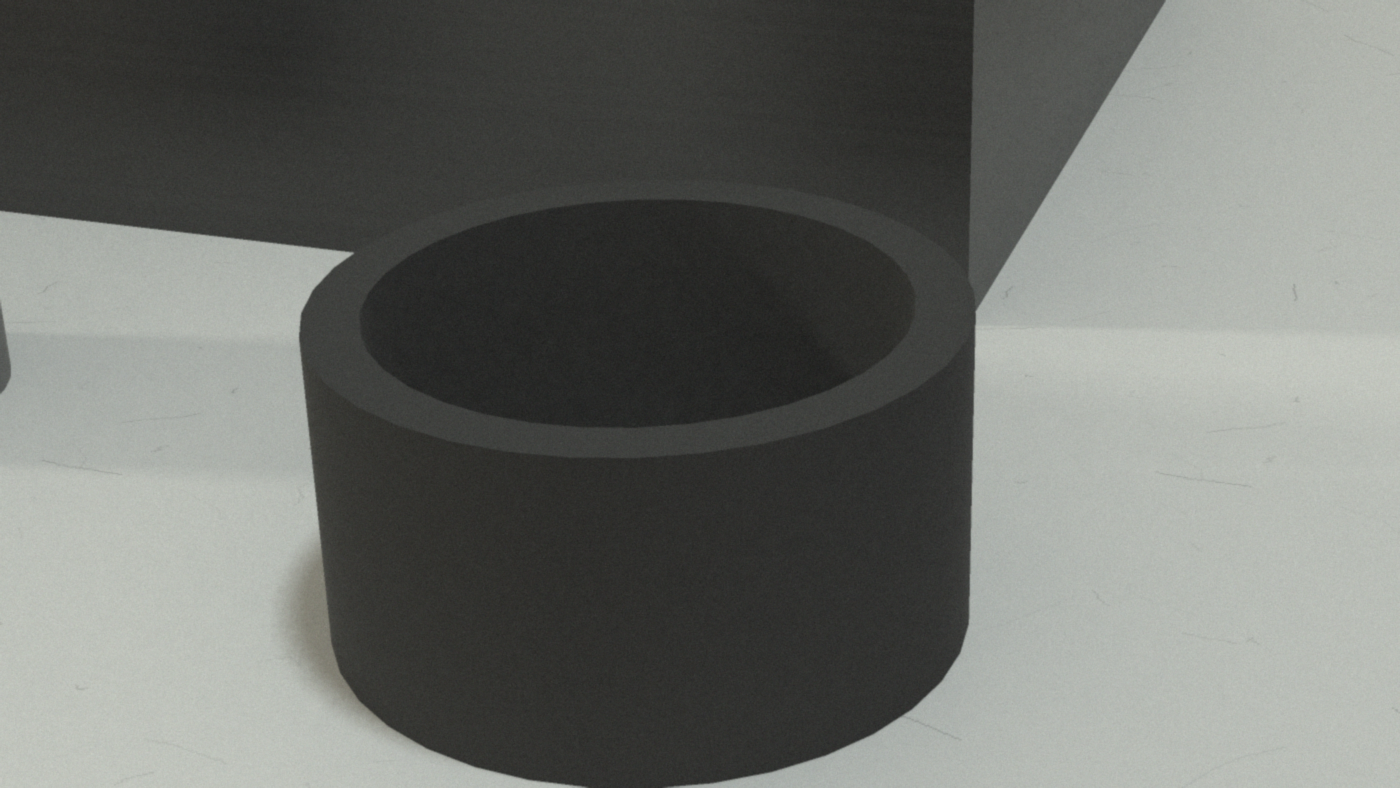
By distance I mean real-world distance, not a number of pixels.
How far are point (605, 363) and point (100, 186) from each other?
6.17 inches

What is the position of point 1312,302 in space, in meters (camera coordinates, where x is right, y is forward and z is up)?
(0.110, 0.458, 0.016)

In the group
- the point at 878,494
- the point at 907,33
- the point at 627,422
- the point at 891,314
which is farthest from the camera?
the point at 907,33

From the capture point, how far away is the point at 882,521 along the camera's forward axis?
324 mm

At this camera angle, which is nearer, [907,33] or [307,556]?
[307,556]

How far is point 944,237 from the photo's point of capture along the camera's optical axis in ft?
1.47

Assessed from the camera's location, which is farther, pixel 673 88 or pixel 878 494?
pixel 673 88

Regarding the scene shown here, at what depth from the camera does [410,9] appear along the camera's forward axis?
464 millimetres

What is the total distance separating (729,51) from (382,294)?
4.35 inches

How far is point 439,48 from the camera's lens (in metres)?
0.47

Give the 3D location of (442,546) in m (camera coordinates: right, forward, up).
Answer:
(-0.032, 0.320, -0.019)

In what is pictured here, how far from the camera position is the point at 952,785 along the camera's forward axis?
32.6 cm

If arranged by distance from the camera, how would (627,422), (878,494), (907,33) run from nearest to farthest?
(878,494) → (627,422) → (907,33)

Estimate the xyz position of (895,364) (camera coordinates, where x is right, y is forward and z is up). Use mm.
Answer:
(25, 328, 4)

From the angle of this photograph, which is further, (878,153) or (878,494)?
(878,153)

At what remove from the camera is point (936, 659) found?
1.132 ft

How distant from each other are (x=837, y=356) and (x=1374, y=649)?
88 mm

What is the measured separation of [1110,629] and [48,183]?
0.826ft

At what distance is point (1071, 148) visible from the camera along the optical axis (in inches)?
20.72

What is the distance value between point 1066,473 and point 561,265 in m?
0.09

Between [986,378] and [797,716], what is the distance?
0.12 m

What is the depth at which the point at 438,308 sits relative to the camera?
373 mm

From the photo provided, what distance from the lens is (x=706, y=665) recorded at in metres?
0.32
